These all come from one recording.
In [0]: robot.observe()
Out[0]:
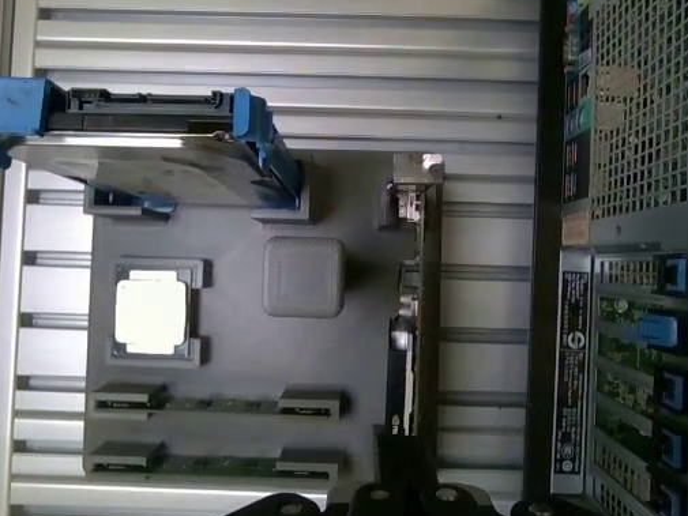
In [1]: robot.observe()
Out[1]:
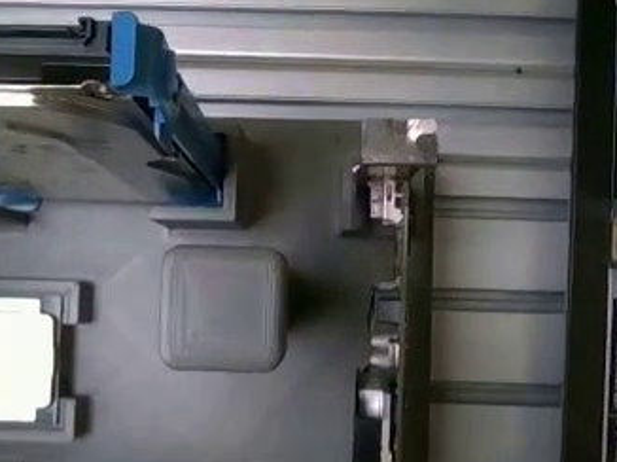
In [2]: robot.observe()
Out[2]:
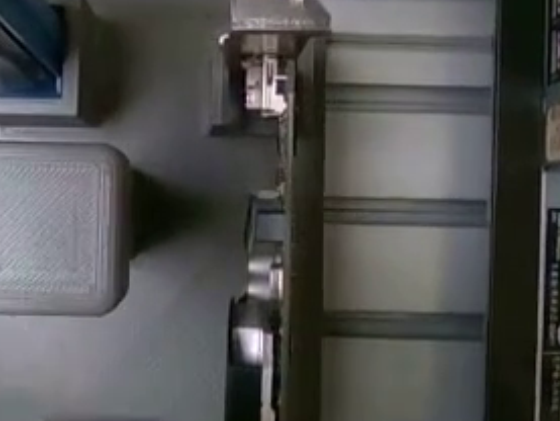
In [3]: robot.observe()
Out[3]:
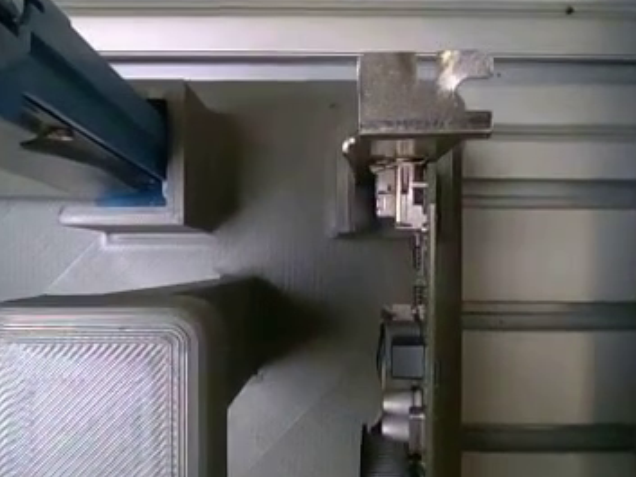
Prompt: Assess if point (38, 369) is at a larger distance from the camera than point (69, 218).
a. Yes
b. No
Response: b

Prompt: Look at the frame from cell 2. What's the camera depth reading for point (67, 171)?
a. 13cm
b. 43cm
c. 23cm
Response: a

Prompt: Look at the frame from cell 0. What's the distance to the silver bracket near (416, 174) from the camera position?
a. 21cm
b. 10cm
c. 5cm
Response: a

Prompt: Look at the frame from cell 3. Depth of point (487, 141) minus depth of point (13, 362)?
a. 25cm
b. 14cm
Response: b

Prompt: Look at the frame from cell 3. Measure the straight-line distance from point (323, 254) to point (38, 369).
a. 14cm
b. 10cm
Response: a

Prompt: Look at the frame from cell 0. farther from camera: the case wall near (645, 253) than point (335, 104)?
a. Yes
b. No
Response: b

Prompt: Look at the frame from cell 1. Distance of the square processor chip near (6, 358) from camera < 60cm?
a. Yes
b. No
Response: a

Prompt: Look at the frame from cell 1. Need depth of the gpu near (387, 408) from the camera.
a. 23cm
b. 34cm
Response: a

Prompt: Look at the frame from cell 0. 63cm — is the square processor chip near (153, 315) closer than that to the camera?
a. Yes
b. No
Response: a

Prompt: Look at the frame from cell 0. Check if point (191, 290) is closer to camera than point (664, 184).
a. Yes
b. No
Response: b

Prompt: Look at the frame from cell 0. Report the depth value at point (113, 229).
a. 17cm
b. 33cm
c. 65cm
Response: b

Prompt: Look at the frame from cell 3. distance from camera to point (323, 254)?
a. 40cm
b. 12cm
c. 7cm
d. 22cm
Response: d

